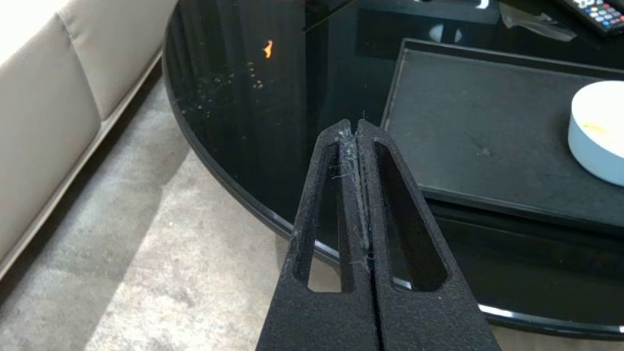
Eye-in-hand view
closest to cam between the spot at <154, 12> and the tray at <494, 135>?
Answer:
the tray at <494, 135>
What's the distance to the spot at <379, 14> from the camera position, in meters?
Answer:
The spot at <379, 14> sits about 0.736 meters away.
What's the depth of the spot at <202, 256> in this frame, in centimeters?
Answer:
It's roughly 98.7 centimeters from the lens.
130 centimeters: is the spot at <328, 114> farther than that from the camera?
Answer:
No.
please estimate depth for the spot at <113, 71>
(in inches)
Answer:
Looks like 41.1 inches.
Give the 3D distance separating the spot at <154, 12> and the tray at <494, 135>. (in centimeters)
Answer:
89.0 centimeters
